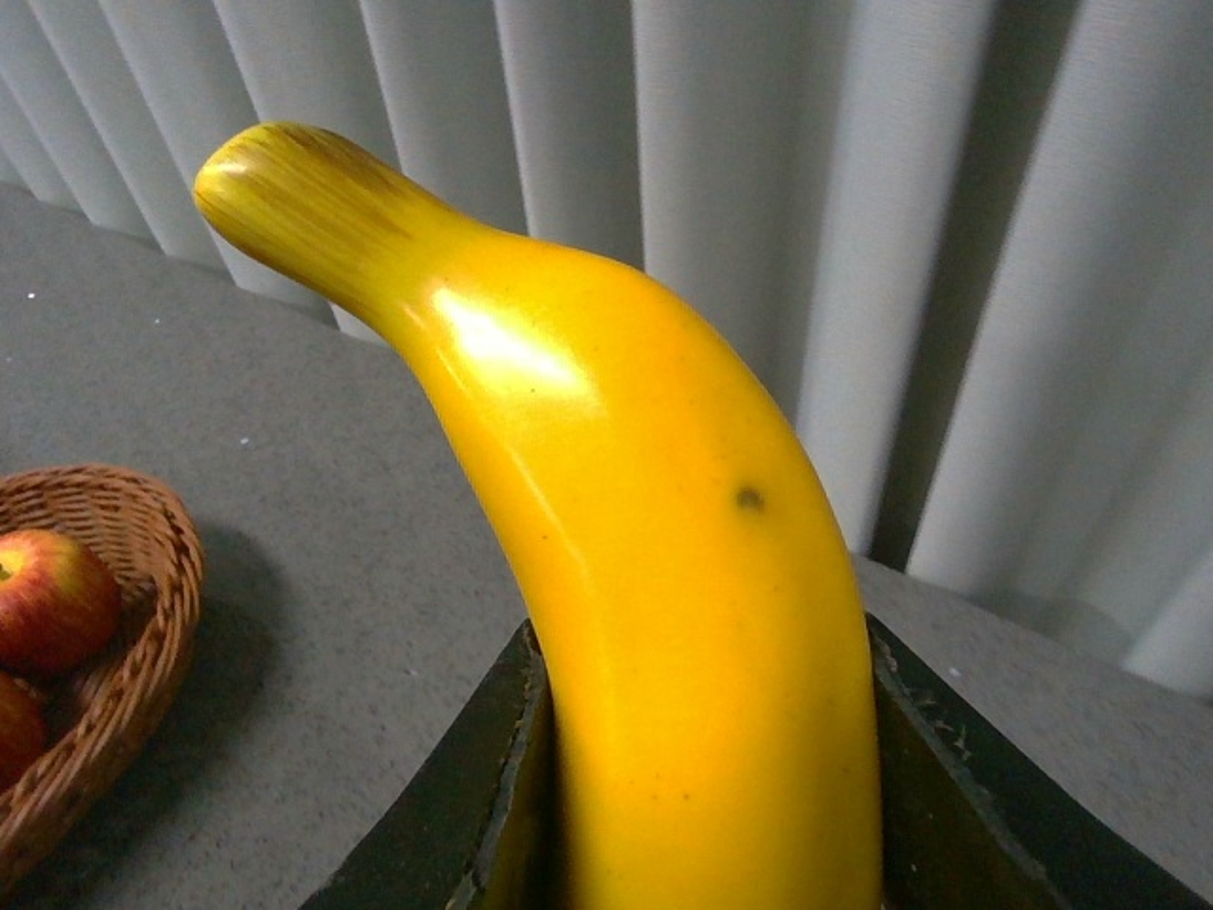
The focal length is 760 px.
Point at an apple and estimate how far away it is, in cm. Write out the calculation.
Location: (61, 596)
Edge pixels: (60, 533), (60, 672)
Apparent size = 672 - 533 = 139 px
Physical size: about 7.0 cm
Depth = focal length * physical size / apparent size = 760 * 7.0 / 139 = 38.3 cm
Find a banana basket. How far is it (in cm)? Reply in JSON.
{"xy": [107, 706], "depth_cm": 32.6}
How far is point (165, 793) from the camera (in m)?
0.359
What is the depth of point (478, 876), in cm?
6.3
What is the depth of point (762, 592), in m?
0.076
